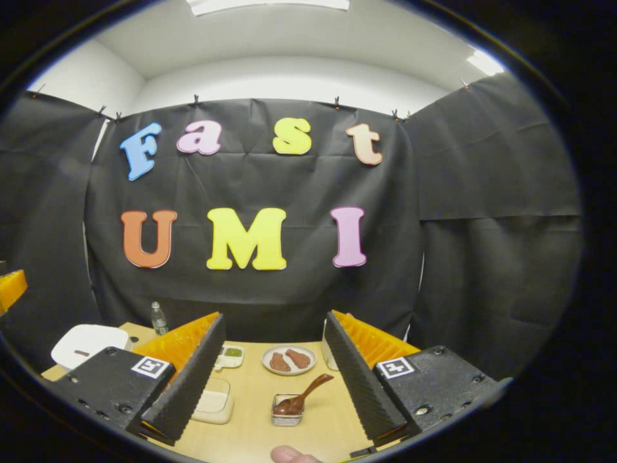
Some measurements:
How distant is point (380, 247) from point (416, 125)?
(A) 51 cm
(B) 292 cm
(C) 163 cm
(D) 91 cm
(D) 91 cm
Is the distance from the camera to point (291, 347) smaller than the distance from the camera to point (119, 333)?
(A) Yes
(B) No
(B) No
Now find how far point (225, 94) is from point (119, 333).
(A) 145 cm
(B) 77 cm
(C) 41 cm
(D) 22 cm
(A) 145 cm
distance camera point (380, 247)
(A) 168 cm
(B) 101 cm
(B) 101 cm
Give the depth of point (383, 159) relative to the camera.
(A) 233 cm
(B) 107 cm
(B) 107 cm
70 cm — is point (416, 125) closer than that to the camera?
(A) Yes
(B) No
(B) No
Point (225, 94) — depth?
(A) 31 cm
(B) 65 cm
(C) 93 cm
(D) 45 cm
(C) 93 cm
